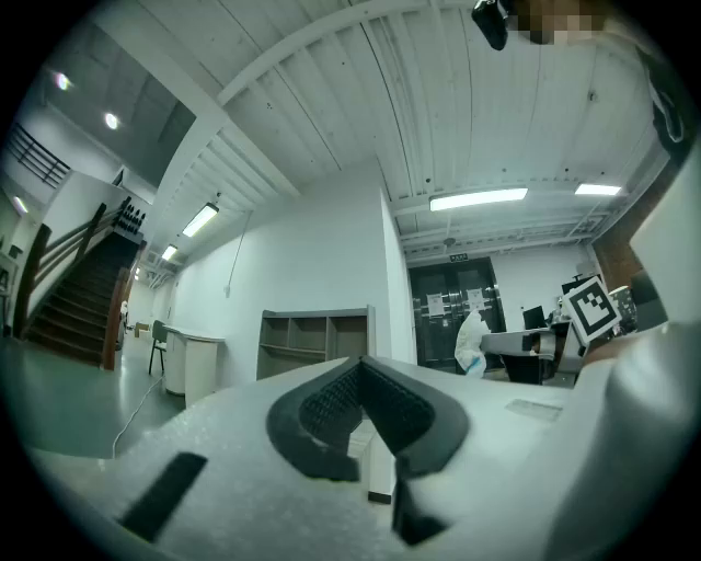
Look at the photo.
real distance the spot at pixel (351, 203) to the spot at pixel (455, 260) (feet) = 7.2
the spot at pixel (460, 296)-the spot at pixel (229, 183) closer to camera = spot at pixel (229, 183)
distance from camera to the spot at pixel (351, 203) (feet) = 4.5
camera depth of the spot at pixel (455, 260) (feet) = 8.5
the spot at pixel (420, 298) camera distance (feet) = 10.4
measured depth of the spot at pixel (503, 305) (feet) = 8.4
